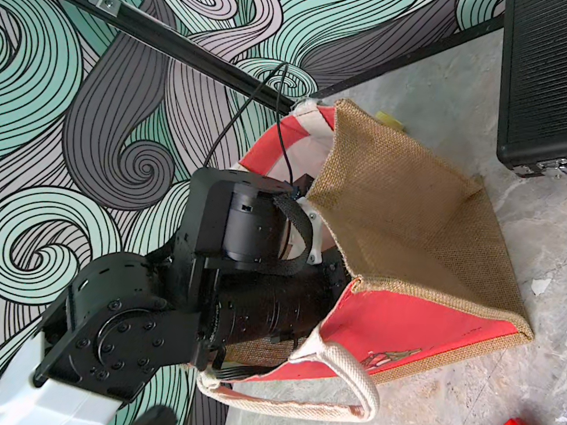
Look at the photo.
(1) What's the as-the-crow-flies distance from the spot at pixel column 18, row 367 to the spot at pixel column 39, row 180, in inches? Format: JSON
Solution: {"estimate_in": 18.3}
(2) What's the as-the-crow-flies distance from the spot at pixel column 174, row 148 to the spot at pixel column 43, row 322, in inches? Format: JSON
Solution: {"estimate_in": 21.1}
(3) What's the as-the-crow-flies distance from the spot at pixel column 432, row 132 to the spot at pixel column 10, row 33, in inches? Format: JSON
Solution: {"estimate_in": 24.8}
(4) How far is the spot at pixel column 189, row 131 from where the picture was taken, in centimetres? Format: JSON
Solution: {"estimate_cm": 81.3}
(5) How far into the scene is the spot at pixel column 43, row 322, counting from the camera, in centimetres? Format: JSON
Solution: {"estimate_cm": 29.2}
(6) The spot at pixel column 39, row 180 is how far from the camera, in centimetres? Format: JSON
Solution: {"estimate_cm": 67.9}
